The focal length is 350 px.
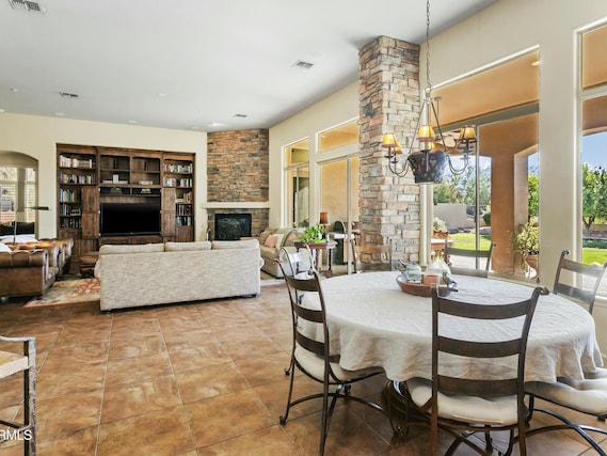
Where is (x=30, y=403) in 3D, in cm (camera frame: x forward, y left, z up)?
(120, 94, -60)

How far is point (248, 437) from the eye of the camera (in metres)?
2.01

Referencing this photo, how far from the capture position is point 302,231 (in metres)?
6.94

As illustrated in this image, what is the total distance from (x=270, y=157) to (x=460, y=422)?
26.9ft

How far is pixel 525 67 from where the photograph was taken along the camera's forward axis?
11.9 ft

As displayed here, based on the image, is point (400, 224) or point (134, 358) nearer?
point (134, 358)

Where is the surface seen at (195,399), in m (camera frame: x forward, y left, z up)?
(2.41, 0.74, -1.17)

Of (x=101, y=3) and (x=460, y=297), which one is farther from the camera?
(x=101, y=3)

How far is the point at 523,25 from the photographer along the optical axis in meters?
3.45

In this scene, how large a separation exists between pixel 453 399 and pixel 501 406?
0.19 meters

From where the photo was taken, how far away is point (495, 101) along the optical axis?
406 centimetres

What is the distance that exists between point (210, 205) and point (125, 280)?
4.81m

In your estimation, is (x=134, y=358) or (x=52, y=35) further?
(x=52, y=35)

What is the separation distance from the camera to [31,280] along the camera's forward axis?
187 inches

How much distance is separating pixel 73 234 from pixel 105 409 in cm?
716

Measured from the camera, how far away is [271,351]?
10.6 ft

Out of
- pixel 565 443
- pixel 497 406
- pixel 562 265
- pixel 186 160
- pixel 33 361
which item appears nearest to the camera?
pixel 33 361

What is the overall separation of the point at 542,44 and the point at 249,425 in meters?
4.00

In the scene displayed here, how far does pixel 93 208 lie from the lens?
8.03 m

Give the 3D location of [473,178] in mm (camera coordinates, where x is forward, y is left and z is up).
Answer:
(4280, -2027, 587)

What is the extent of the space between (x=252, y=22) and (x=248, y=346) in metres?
3.50

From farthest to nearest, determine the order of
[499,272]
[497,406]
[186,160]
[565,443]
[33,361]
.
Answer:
[186,160]
[499,272]
[565,443]
[497,406]
[33,361]

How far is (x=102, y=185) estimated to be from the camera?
27.0ft
